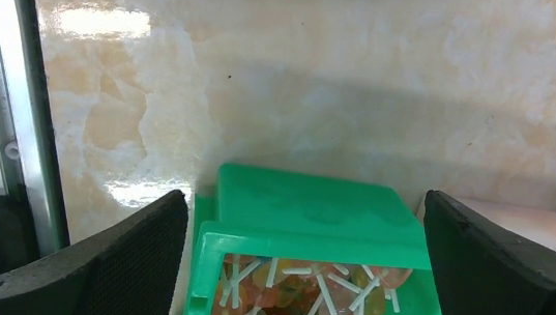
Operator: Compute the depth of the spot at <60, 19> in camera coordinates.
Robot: Close to 0.202 m.
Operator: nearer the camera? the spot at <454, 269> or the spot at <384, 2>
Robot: The spot at <454, 269> is the nearer one.
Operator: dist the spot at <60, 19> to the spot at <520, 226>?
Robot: About 0.257 m apart.
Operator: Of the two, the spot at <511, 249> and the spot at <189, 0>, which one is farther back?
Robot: It would be the spot at <189, 0>.
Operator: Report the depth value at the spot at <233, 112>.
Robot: Approximately 0.230 m.
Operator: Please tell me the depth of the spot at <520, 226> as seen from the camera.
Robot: 0.244 m.
